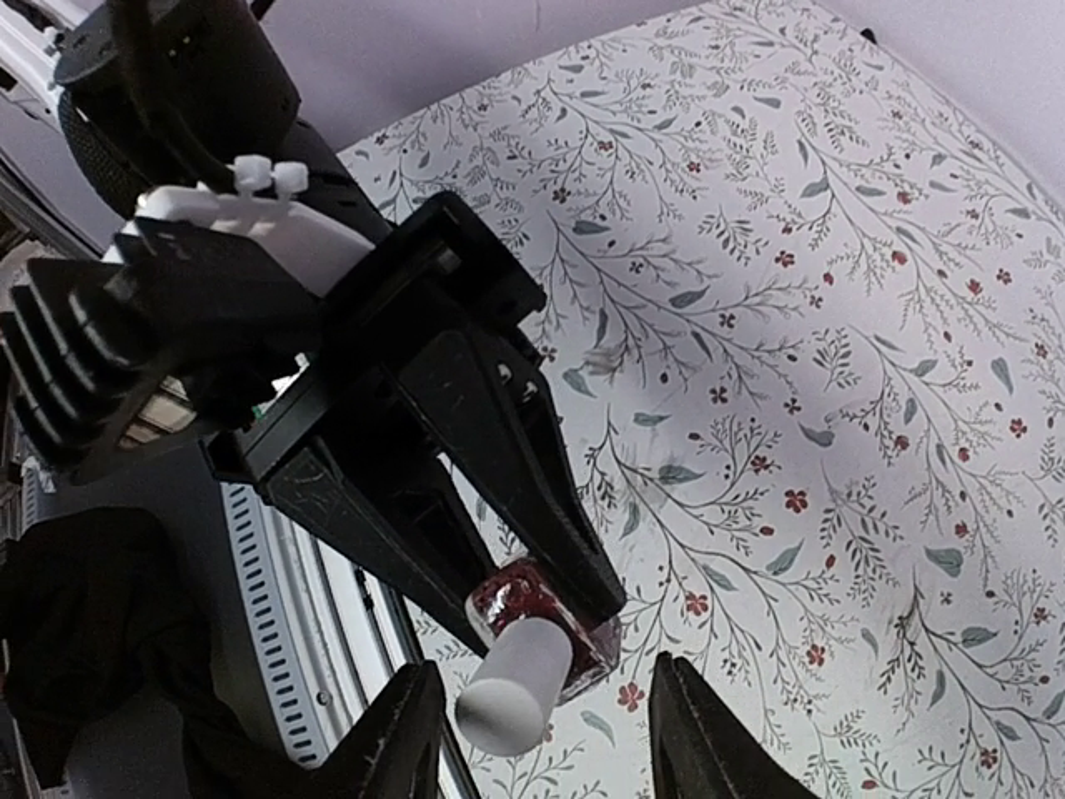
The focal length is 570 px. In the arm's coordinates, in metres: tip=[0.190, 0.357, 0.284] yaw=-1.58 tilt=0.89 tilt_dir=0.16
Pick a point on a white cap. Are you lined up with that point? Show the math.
White cap: pixel (508, 699)
Where the gripper would land if it went straight down: (542, 687)
Gap right in the image ~ -0.002 m
Gap up in the image ~ -0.001 m
Image right, in the arm's axes = (cos(yaw), sin(yaw)) = (cos(-1.58), sin(-1.58)) = (-0.009, -1.000)
Image up, in the arm's axes = (-sin(yaw), cos(yaw)) = (1.000, -0.009)
Move = gap right * image right + gap up * image up = -0.002 * (-0.009, -1.000) + (-0.001) * (1.000, -0.009) = (-0.001, 0.002) m
Target = tip + move = (0.190, 0.357) + (-0.001, 0.002) = (0.189, 0.359) m
Distance to move = sqrt((-0.001)**2 + 0.002**2) = 0.002 m
Lined up (within 0.02 m)? 0.002 < 0.02, so yes
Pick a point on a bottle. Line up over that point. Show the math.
Bottle: pixel (544, 658)
Where the gripper would land if it went straight down: (542, 687)
Gap right in the image ~ 0.001 m
Gap up in the image ~ 0.006 m
Image right, in the arm's axes = (cos(yaw), sin(yaw)) = (cos(-1.58), sin(-1.58)) = (-0.009, -1.000)
Image up, in the arm's axes = (-sin(yaw), cos(yaw)) = (1.000, -0.009)
Move = gap right * image right + gap up * image up = 0.001 * (-0.009, -1.000) + 0.006 * (1.000, -0.009) = (0.006, -0.001) m
Target = tip + move = (0.190, 0.357) + (0.006, -0.001) = (0.196, 0.356) m
Distance to move = sqrt(0.006**2 + (-0.001)**2) = 0.006 m
Lined up before moving (within 0.02 m)? 0.006 < 0.02, so yes
